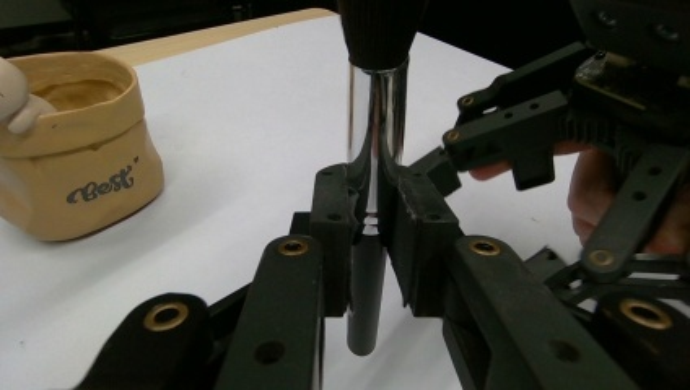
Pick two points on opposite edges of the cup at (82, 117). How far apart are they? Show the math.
Real size: about 10.4 cm
Endpoints: (82, 52), (82, 236)
Size in the image = 236 - 52 = 184 px
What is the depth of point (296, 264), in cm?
6.9
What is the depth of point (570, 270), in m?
0.107
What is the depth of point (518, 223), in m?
0.261
